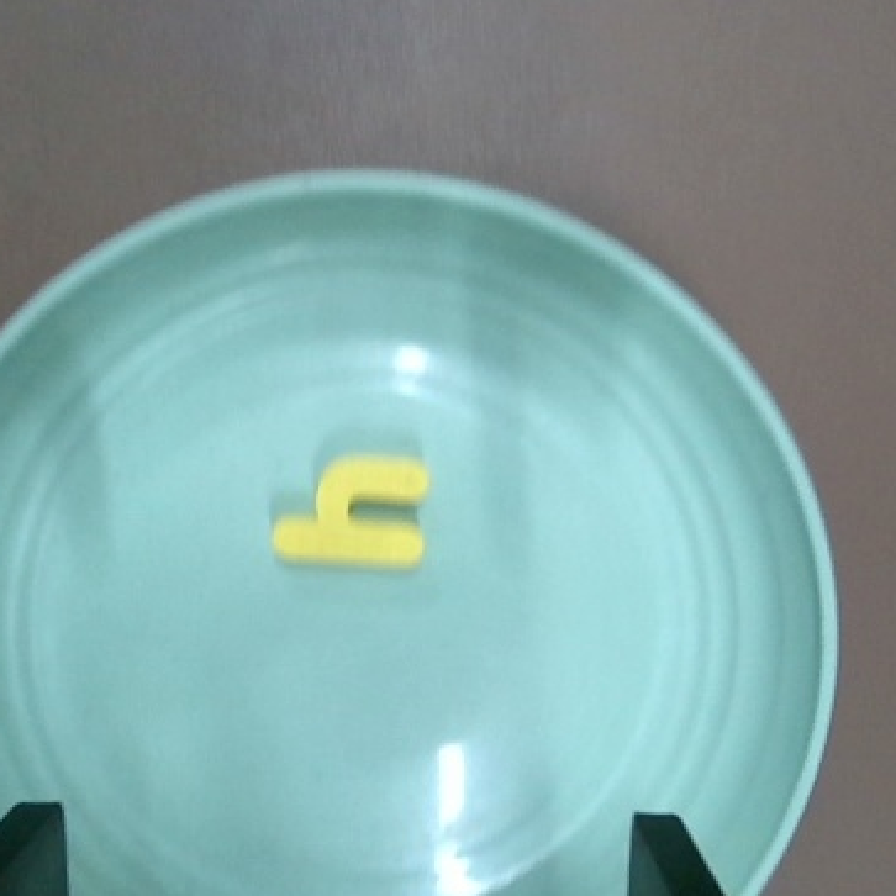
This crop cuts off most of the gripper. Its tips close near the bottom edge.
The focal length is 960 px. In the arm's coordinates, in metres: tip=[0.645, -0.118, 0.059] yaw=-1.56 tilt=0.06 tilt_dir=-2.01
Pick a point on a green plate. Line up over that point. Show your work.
Green plate: pixel (349, 768)
Where the gripper would land: (352, 736)
Offset right in the image ≈ -0.001 m
Offset up in the image ≈ -0.008 m
Image right, in the arm's axes = (cos(yaw), sin(yaw)) = (cos(-1.56), sin(-1.56)) = (0.011, -1.000)
Image up, in the arm's axes = (-sin(yaw), cos(yaw)) = (1.000, 0.011)
Move = offset right × image right + offset up × image up = -0.001 × (0.011, -1.000) + (-0.008) × (1.000, 0.011) = (-0.008, 0.001) m
New position = tip + move = (0.645, -0.118) + (-0.008, 0.001) = (0.637, -0.117) m
Length of the move = √((-0.008)² + 0.001²) = 0.008 m
Lined up before moving (within 0.02 m)? 0.008 < 0.02, so yes
